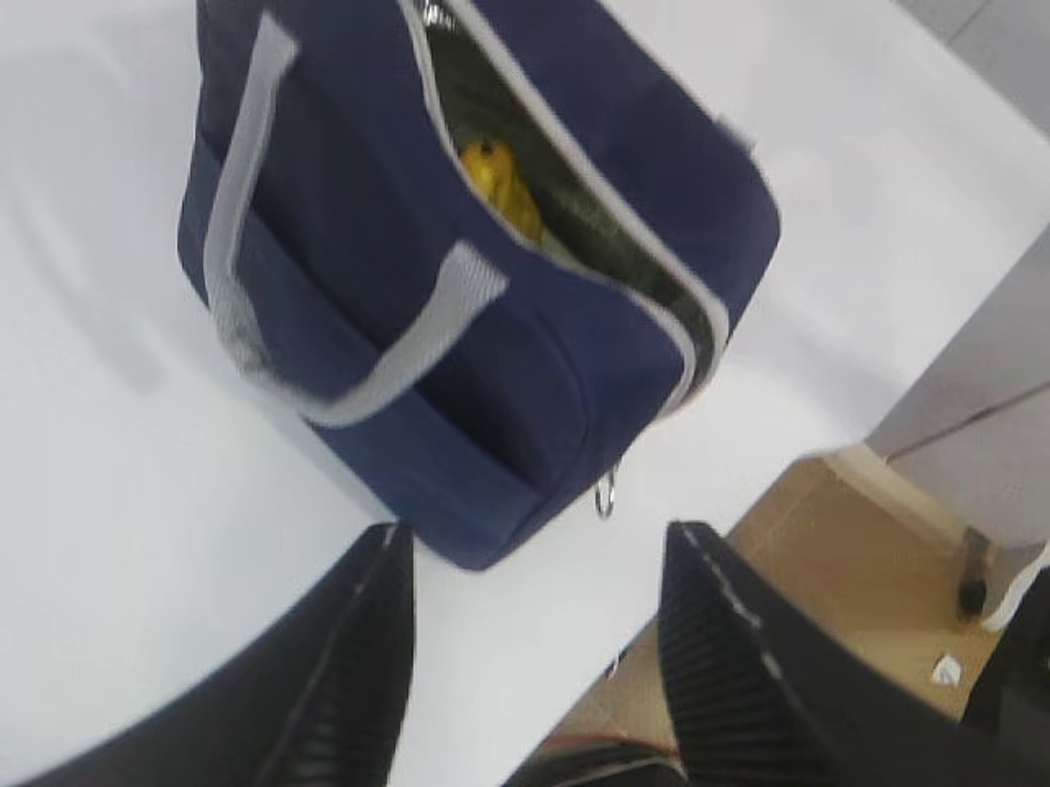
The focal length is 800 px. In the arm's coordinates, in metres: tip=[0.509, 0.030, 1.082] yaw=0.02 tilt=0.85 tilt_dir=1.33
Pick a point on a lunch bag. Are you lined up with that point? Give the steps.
Lunch bag: at (478, 279)
Spot straight below the gripper: (356, 702)
Error right in the image ~ 0.005 m
Error up in the image ~ 0.103 m
Image right, in the arm's axes = (cos(yaw), sin(yaw)) = (cos(0.02), sin(0.02)) = (1.000, 0.020)
Image up, in the arm's axes = (-sin(yaw), cos(yaw)) = (-0.020, 1.000)
Move = error right * image right + error up * image up = 0.005 * (1.000, 0.020) + 0.103 * (-0.020, 1.000) = (0.003, 0.103) m
Target = tip + move = (0.509, 0.030) + (0.003, 0.103) = (0.512, 0.133) m
Length of the move = sqrt(0.003**2 + 0.103**2) = 0.103 m
Lined up (within 0.02 m)? 0.103 >= 0.02, so no
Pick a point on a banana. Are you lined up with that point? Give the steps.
Banana: at (501, 189)
Spot straight below the gripper: (356, 702)
Error right in the image ~ 0.023 m
Error up in the image ~ 0.176 m
Image right, in the arm's axes = (cos(yaw), sin(yaw)) = (cos(0.02), sin(0.02)) = (1.000, 0.020)
Image up, in the arm's axes = (-sin(yaw), cos(yaw)) = (-0.020, 1.000)
Move = error right * image right + error up * image up = 0.023 * (1.000, 0.020) + 0.176 * (-0.020, 1.000) = (0.019, 0.176) m
Target = tip + move = (0.509, 0.030) + (0.019, 0.176) = (0.528, 0.206) m
Length of the move = sqrt(0.019**2 + 0.176**2) = 0.177 m
Lined up (within 0.02 m)? 0.177 >= 0.02, so no
